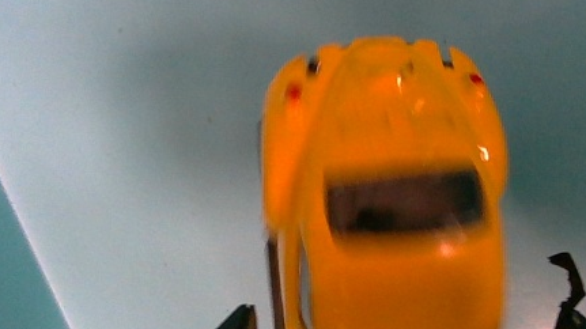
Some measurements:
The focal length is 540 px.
What depth would a depth sensor at the camera report for the yellow beetle toy at (386, 254)?
A: 6.9 inches
B: 0.7 inches
C: 3.2 inches
D: 1.5 inches
Answer: C
Tell me the horizontal and vertical moves to align the end effector with the yellow beetle toy at (386, 254).
A: left 0.1 inches, then down 0.8 inches
B: left 0.1 inches, then up 0.8 inches
Answer: B
